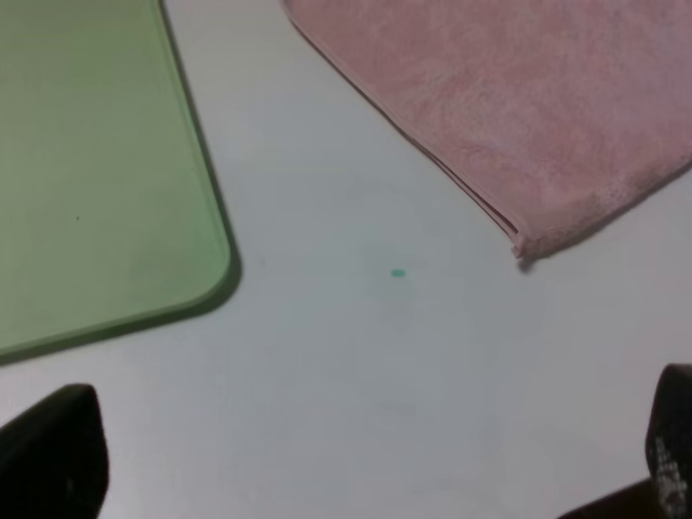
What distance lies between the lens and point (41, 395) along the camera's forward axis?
0.36m

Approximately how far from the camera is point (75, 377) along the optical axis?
36.6 centimetres

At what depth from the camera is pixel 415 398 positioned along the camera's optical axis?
37.1 cm

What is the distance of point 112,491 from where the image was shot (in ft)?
1.10

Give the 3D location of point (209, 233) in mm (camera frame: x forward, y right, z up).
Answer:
(418, -91, 19)

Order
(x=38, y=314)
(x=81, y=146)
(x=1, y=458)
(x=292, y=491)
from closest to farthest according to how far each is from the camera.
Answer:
(x=1, y=458)
(x=292, y=491)
(x=38, y=314)
(x=81, y=146)

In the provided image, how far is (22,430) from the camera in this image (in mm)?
103

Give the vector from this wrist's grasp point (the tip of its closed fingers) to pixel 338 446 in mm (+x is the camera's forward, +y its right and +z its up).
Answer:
(230, -10, -68)

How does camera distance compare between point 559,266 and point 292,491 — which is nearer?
point 292,491

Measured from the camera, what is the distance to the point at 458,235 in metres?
0.43

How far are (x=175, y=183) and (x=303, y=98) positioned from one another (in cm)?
12.0

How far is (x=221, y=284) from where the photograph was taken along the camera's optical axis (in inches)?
15.72

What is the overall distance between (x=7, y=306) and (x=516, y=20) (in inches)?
16.89

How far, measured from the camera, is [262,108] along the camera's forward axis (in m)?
0.48

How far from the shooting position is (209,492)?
0.34m

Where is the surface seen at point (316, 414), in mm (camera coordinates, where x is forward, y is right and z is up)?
(362, -19, -84)

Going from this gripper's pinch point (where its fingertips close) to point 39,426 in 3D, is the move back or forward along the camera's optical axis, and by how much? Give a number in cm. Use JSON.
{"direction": "back", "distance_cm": 2.0}

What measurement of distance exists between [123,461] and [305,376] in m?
0.10

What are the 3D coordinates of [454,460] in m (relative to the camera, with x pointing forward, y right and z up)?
(0.354, 0.055, -0.106)

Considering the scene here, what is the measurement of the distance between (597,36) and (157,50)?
34.6cm

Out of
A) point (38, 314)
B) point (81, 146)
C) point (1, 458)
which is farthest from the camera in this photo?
point (81, 146)

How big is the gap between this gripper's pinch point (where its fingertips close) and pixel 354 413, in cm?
24.6

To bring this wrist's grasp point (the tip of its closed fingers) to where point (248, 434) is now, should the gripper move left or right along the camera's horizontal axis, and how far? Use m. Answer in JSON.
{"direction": "left", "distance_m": 0.059}

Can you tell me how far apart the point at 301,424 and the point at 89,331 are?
132 mm

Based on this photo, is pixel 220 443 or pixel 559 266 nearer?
pixel 220 443
